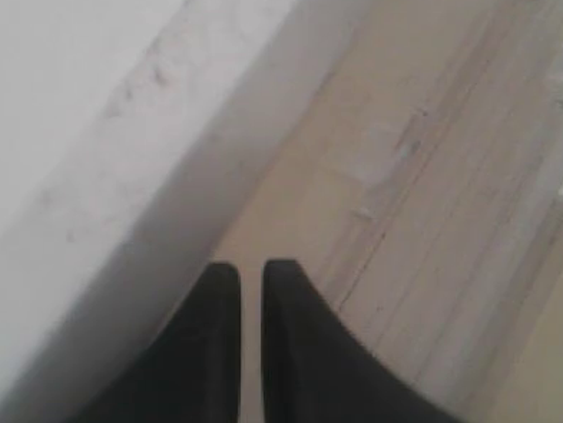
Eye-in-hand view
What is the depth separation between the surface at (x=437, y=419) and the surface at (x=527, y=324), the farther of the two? 24.4 cm.
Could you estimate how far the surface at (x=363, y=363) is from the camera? 8.2 cm.
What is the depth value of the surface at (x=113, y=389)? 7.6 cm.
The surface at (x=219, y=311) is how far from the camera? 9.7 cm.
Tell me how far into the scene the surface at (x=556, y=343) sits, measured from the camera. 30.6 cm.
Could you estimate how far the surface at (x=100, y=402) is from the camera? 7.3 cm.
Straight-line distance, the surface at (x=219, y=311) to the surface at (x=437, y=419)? 3.7 cm.
